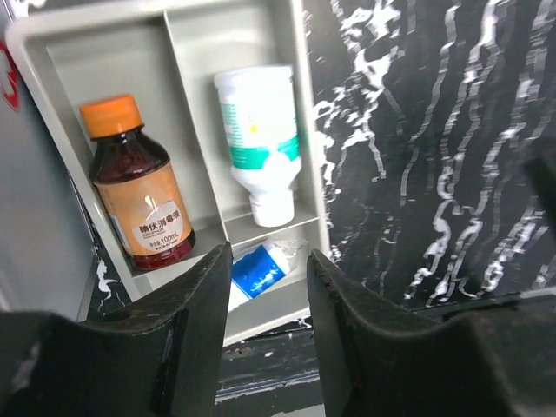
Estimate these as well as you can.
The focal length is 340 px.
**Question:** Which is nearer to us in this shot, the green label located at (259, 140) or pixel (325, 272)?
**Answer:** Pixel (325, 272) sits closer.

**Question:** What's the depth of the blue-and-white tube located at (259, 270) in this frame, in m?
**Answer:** It's roughly 0.251 meters from the lens.

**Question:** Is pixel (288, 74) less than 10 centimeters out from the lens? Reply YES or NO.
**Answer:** NO

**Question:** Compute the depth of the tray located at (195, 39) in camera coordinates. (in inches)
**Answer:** About 7.9 inches from the camera.

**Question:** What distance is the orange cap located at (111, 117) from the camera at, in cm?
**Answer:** The orange cap located at (111, 117) sits about 17.4 centimeters away.

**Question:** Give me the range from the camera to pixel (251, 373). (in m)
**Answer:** 0.341 meters.

